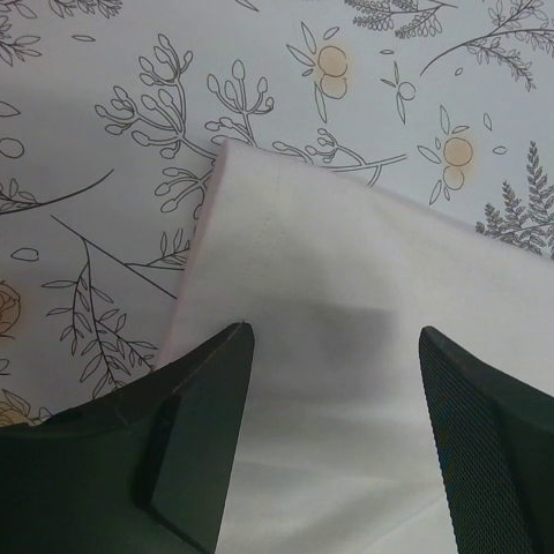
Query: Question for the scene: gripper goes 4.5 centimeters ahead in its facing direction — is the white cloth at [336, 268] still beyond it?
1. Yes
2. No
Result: 2
